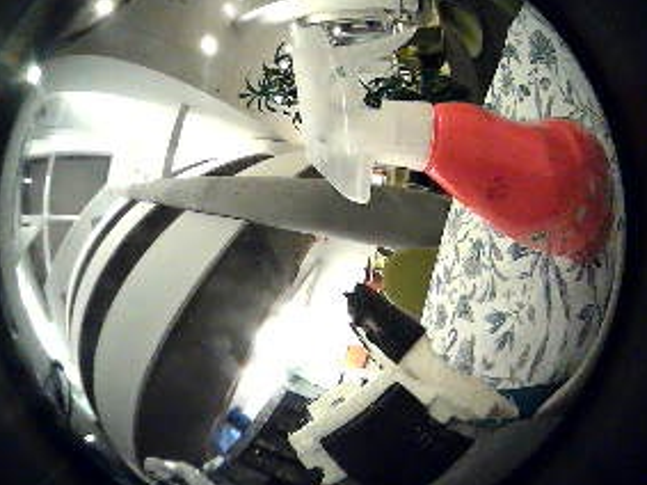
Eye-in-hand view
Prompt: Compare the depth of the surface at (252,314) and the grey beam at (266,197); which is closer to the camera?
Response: the grey beam at (266,197)

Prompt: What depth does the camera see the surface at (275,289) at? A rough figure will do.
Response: 9 feet

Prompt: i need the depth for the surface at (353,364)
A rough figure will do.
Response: 13 feet

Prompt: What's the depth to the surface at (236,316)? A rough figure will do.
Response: 7 feet

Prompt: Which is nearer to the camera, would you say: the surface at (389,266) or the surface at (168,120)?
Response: the surface at (389,266)

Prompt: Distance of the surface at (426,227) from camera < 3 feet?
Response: no

